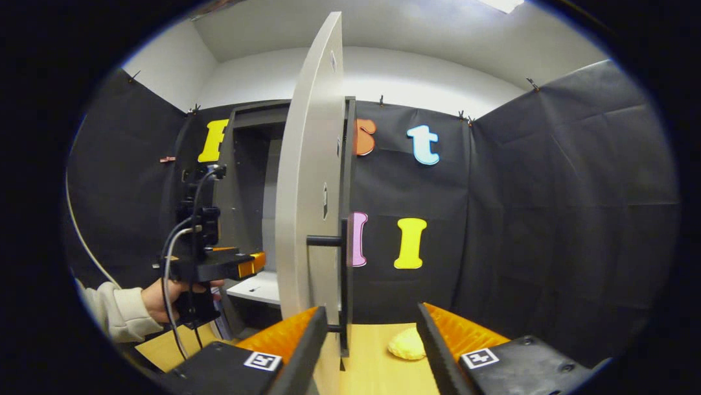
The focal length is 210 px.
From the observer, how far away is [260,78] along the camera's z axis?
4.117ft

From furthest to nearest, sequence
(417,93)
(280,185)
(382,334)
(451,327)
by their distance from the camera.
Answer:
(417,93), (382,334), (280,185), (451,327)

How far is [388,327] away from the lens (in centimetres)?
81.3

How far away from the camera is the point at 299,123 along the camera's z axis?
13.8 centimetres

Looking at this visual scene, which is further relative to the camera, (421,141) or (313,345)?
(421,141)

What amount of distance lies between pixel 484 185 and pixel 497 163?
0.557 feet

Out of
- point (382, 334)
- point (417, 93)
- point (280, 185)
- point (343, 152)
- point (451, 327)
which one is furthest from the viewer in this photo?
point (417, 93)

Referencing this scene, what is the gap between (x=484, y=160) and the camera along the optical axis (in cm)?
105.4

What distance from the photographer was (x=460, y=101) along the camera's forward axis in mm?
1326

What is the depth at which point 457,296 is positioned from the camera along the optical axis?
1.022 metres

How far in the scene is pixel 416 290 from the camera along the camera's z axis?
3.462 ft

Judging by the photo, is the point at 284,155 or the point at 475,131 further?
the point at 475,131

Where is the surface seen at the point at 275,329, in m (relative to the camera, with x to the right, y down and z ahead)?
(-0.045, 0.083, 0.091)

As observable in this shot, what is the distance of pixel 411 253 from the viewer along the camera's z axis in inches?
42.94

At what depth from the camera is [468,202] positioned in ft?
3.793

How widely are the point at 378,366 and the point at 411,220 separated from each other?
2.813 feet

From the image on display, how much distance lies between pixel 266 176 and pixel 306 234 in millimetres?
502

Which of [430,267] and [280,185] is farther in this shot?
[430,267]

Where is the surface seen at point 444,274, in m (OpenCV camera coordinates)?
(0.556, 0.520, 1.074)

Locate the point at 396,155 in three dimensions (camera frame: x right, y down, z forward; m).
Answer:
(0.263, -0.283, 1.177)

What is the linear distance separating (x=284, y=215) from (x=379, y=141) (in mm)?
1139

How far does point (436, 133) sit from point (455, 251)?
2.843ft

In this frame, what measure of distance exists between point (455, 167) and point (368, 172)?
0.570 meters
